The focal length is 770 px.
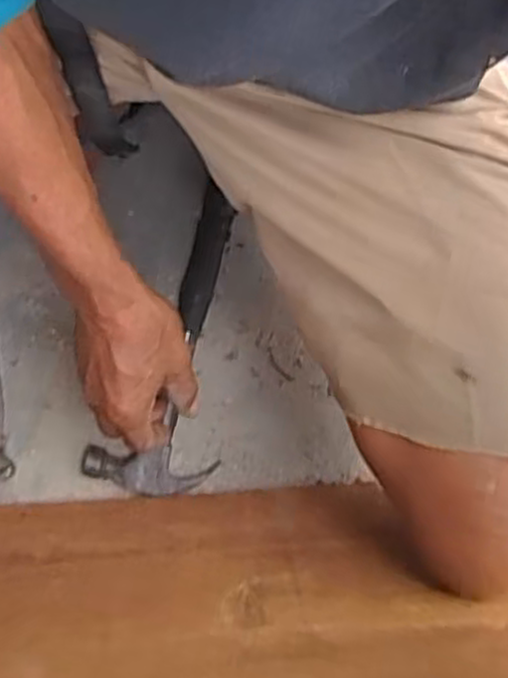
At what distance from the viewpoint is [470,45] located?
33.2 cm

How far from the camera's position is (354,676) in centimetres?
43.5

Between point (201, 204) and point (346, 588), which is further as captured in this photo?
point (201, 204)

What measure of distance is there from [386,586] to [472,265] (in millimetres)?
218

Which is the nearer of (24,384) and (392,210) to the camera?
(392,210)

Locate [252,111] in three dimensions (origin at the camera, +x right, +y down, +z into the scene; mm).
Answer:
(-1, -135, 440)

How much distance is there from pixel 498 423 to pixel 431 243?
10.5cm

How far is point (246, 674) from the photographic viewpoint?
17.32 inches

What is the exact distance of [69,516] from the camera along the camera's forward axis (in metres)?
0.653

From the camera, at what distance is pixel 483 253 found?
0.421 metres

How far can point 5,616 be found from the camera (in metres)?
0.492

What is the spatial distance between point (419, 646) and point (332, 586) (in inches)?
2.94

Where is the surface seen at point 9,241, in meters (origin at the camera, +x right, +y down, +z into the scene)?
(-0.226, -0.092, 0.697)

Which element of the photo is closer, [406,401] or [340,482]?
[406,401]

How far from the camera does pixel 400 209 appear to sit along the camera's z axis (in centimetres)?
42.7

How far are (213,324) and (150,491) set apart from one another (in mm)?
155

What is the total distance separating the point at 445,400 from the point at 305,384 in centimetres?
26.1

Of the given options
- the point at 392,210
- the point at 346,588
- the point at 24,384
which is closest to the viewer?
the point at 392,210

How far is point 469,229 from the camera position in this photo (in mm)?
420

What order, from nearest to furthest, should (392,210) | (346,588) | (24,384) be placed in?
(392,210) → (346,588) → (24,384)

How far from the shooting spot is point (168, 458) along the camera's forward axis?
26.60 inches

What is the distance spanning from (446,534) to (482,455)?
0.187 ft

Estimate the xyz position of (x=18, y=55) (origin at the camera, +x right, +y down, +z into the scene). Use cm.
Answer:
(-12.5, -15.1, 38.9)
